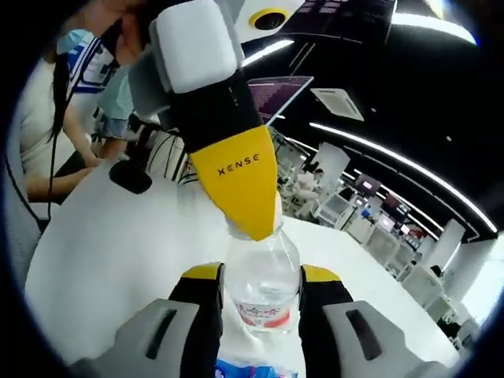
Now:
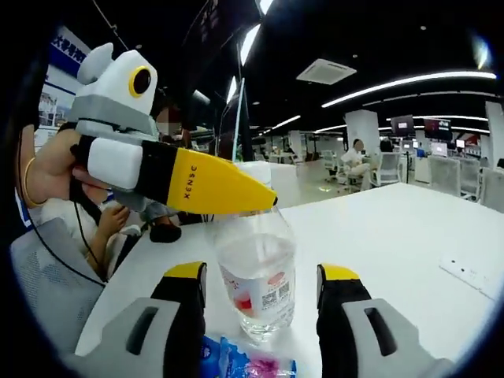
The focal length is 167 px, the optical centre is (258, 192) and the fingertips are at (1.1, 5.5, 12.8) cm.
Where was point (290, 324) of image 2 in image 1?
[282, 333]
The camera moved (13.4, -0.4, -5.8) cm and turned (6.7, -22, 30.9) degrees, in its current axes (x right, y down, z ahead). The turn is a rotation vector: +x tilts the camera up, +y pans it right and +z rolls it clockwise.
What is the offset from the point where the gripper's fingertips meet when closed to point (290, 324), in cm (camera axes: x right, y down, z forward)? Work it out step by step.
In image 1: (282, 333)
Lens distortion: too large to triangulate
Depth ≈ 14.2 cm
Right of the camera ≈ 3.6 cm
Down from the camera ≈ 15.1 cm
From the fingertips = (right, down, depth) − fingertips = (3.6, 15.1, 14.2) − (1.1, 5.5, 12.8) = (2.5, 9.6, 1.4) cm
Between the fingers? no
